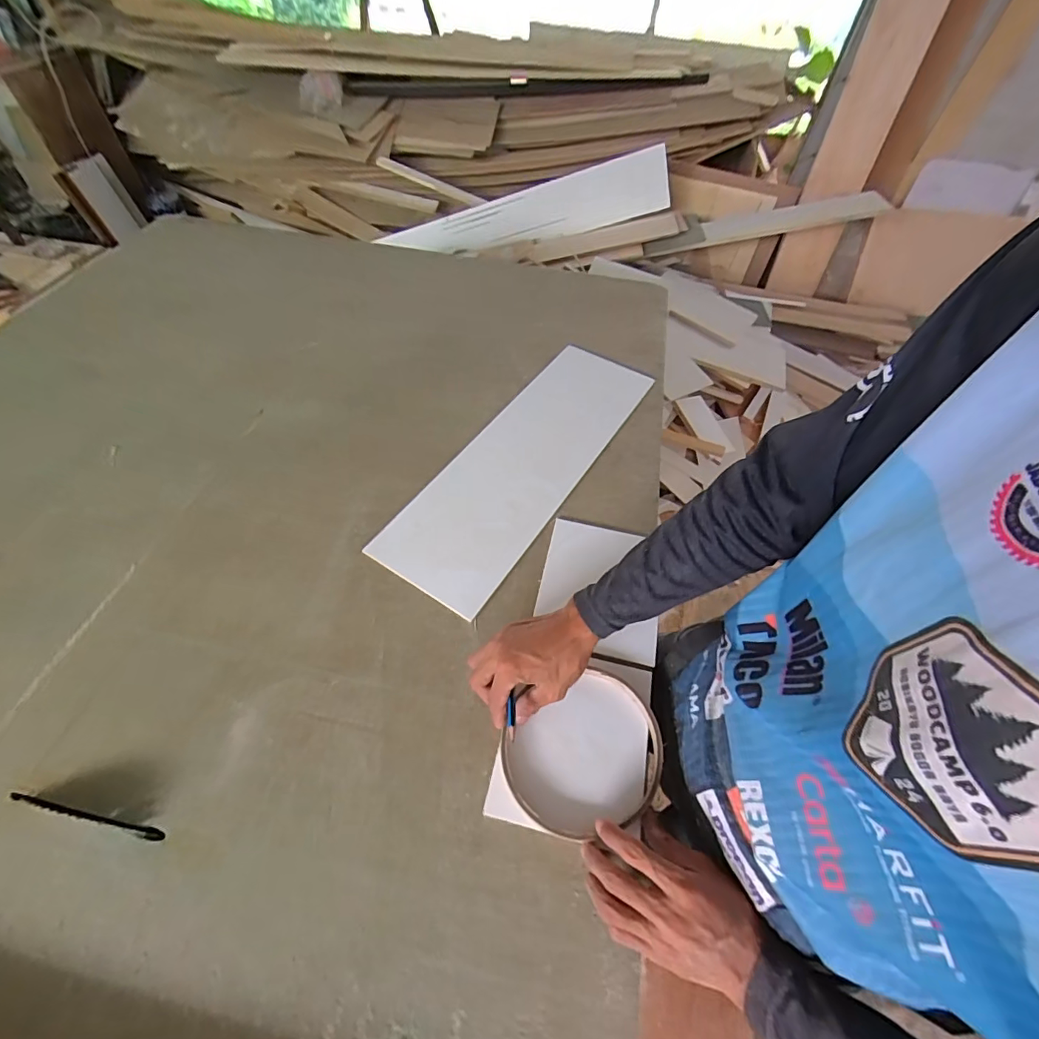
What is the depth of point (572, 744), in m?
0.492
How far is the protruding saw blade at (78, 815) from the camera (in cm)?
43.9
